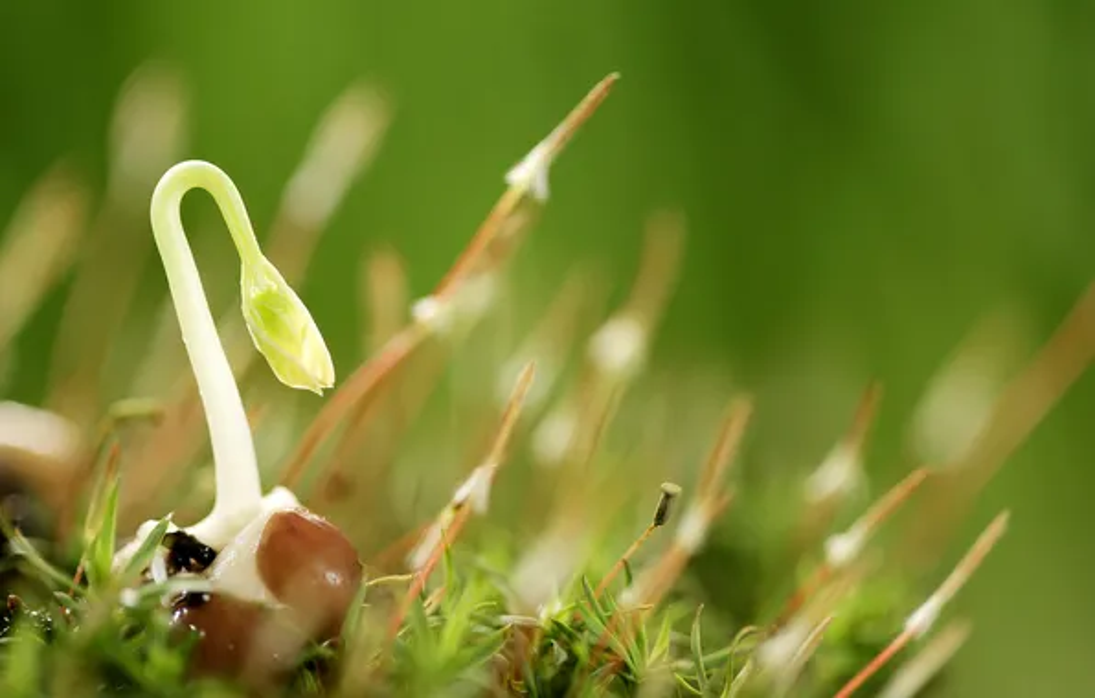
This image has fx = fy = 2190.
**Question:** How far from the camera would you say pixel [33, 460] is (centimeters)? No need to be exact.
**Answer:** roughly 15cm

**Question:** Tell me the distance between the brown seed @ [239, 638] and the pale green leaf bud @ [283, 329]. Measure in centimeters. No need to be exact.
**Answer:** roughly 2cm

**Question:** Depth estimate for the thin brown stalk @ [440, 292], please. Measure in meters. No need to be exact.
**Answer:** roughly 0.15m

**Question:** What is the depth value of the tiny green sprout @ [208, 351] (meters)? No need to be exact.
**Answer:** roughly 0.13m

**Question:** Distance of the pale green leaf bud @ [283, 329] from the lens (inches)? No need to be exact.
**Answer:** roughly 5in

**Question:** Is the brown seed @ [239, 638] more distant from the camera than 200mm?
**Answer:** no

